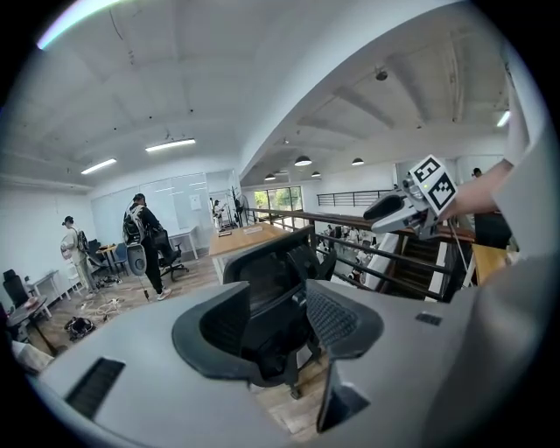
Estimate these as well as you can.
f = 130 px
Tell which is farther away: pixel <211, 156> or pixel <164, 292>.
pixel <211, 156>
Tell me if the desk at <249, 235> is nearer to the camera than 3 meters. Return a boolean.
true
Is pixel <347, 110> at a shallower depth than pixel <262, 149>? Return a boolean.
false
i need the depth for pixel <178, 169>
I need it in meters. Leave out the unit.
3.31
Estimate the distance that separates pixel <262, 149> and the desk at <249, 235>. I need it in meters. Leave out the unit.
1.64
